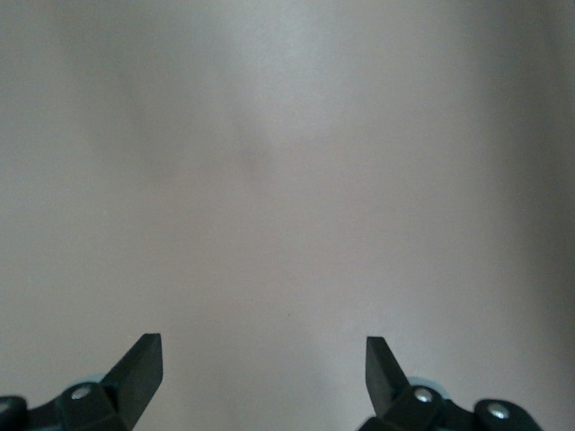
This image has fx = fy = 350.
Would you say pixel (471, 321) lies more than 7.4 inches from where the camera is?
Answer:
Yes.
For this image, is pixel (31, 58) less than 5.8 inches away from the camera?
Answer:
No.
Tell me the distance between the camera and pixel (315, 87). (in inches) Leave out the unit.
Answer:
13.6
How distant is pixel (31, 58) from pixel (554, 380) in inches? Leave out the unit.
Answer:
24.7
Are the camera and pixel (207, 274) separated by more than 20 inches?
Answer:
No.
So how far is pixel (46, 61) from pixel (207, 274) in inches? Leave out the unit.
Answer:
10.5
